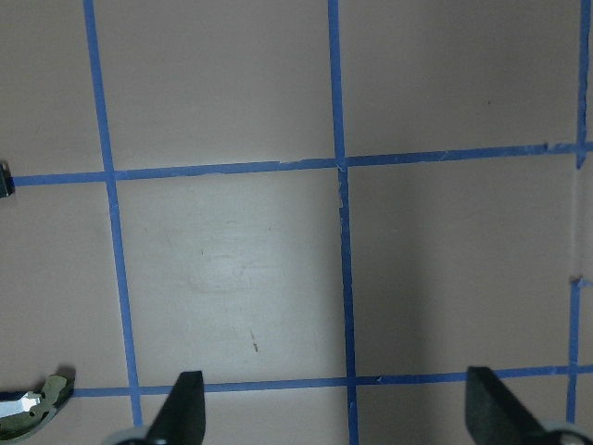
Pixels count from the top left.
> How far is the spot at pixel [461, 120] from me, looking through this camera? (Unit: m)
0.433
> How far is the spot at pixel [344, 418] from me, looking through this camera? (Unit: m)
0.483
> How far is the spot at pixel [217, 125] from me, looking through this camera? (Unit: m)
0.438
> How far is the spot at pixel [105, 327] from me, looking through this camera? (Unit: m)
0.472
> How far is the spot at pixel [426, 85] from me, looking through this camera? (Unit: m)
0.429
